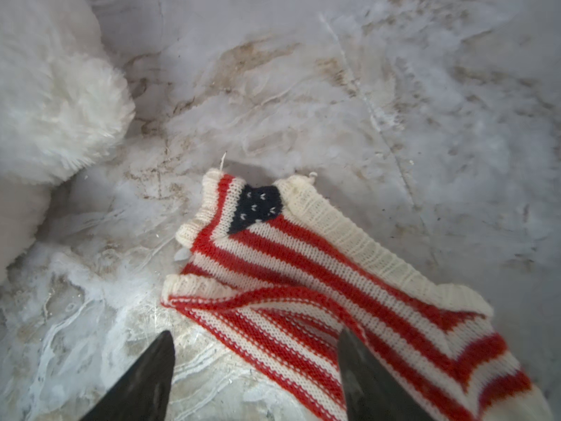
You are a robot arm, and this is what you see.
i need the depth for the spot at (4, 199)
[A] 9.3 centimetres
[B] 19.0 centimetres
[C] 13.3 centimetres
C
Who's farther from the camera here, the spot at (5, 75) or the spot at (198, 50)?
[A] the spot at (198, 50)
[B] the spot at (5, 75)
A
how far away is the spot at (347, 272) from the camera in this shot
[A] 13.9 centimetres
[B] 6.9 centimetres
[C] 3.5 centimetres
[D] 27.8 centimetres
A
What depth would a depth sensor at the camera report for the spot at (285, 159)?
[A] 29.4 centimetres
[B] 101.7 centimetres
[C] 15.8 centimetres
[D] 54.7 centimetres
C
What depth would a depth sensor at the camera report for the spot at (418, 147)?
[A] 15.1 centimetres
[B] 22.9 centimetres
A
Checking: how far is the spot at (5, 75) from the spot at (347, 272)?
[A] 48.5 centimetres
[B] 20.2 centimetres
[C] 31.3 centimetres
B
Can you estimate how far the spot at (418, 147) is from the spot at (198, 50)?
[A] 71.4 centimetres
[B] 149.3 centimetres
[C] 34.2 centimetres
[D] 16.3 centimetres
D
